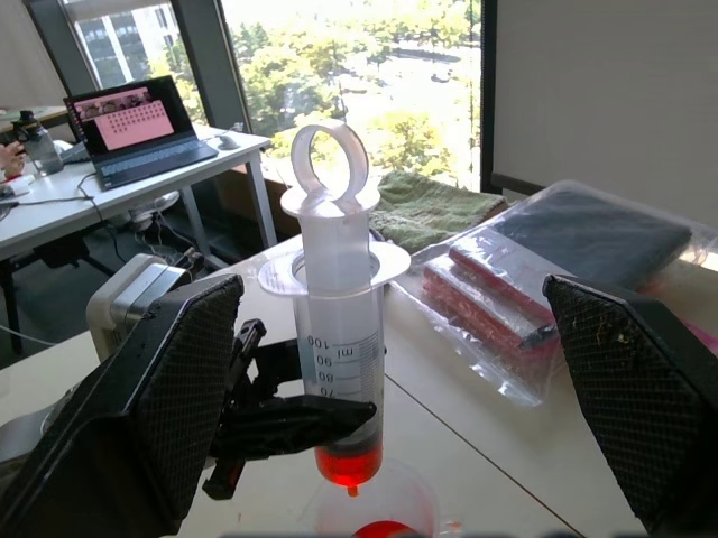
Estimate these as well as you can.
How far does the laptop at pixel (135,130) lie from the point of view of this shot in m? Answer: 1.326
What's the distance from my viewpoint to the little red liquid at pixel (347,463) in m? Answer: 0.235
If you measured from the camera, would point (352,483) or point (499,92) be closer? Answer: point (352,483)
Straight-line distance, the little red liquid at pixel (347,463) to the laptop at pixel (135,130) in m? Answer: 1.367
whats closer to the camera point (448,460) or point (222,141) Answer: point (448,460)
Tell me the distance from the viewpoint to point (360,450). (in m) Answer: 0.232
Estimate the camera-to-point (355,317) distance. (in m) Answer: 0.198
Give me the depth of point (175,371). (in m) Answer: 0.069
